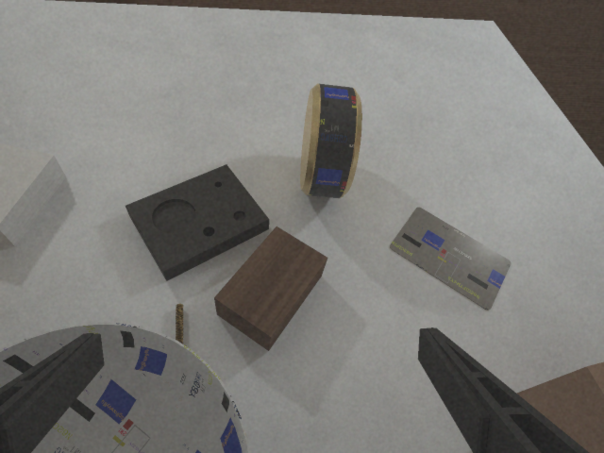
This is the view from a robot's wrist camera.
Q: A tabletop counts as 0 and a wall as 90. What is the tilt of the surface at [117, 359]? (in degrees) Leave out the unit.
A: 59
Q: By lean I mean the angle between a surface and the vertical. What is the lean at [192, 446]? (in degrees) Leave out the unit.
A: 54
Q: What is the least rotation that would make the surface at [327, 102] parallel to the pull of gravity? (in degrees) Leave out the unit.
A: 83
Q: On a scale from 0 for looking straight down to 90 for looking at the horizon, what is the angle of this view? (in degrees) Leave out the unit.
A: 35
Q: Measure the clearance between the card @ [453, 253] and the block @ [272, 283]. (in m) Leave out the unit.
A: 0.06
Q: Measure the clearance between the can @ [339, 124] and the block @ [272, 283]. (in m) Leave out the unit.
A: 0.04
